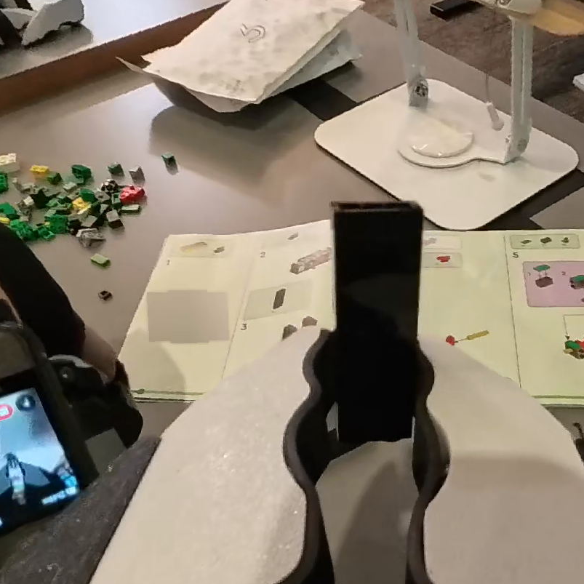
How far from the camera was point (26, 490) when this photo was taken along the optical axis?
212 millimetres

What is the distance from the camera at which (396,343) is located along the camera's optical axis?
11.5 centimetres

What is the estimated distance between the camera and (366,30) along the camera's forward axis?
2.603 feet

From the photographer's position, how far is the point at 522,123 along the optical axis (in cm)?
51.2

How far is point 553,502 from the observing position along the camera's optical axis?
0.07 metres

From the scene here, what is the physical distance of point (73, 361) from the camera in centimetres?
26.4

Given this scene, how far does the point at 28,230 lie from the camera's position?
0.57m

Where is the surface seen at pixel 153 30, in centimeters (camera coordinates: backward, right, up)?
(-80.7, -15.8, 30.4)

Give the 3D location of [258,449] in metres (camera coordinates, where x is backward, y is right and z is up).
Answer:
(-0.090, -0.005, -0.025)

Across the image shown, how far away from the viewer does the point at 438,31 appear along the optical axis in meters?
2.30

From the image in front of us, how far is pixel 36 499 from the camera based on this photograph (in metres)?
0.21
